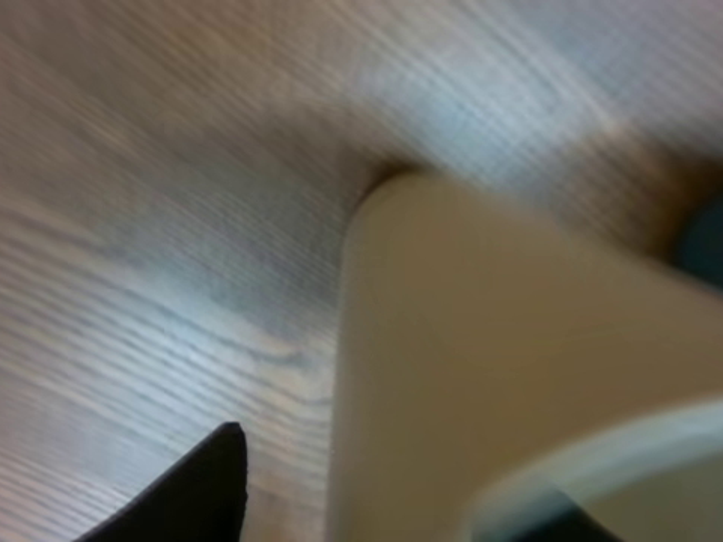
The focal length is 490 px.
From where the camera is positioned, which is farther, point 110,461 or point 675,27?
point 110,461

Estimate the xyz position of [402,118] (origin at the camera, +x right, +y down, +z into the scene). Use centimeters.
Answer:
(1.6, -5.9, 18.9)

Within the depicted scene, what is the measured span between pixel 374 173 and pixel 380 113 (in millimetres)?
23

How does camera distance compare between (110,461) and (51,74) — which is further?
(110,461)

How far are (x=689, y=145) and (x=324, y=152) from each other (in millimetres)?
150

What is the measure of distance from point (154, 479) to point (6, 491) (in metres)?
0.073

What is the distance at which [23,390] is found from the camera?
8.67 inches

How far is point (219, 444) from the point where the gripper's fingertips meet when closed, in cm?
2.6

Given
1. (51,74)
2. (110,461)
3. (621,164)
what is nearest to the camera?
(51,74)

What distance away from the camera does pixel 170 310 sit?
0.211 m

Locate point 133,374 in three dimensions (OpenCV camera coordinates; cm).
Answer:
(-10.4, 4.7, 22.1)

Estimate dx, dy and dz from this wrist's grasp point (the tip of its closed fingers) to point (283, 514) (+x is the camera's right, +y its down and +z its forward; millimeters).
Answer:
(-40, 95, 163)

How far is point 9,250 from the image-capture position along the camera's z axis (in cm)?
19.6

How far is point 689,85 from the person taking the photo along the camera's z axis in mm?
192

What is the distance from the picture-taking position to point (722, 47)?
0.187 m

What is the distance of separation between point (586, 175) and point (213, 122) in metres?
0.151

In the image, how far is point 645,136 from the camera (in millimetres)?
198

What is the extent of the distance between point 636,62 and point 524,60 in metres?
0.044

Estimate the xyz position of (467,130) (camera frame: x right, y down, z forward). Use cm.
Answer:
(4.2, -5.5, 19.2)

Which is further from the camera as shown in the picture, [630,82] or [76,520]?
[76,520]

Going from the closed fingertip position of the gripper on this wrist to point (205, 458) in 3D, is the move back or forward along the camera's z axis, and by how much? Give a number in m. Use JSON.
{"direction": "back", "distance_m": 0.018}

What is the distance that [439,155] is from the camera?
195 millimetres

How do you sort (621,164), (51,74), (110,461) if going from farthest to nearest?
(110,461) → (621,164) → (51,74)

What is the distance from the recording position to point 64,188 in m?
0.189

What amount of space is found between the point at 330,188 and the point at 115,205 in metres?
0.086

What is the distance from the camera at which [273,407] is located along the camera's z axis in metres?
0.233

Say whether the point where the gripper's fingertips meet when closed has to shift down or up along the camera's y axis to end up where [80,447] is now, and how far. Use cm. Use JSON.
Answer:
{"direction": "down", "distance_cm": 5.2}
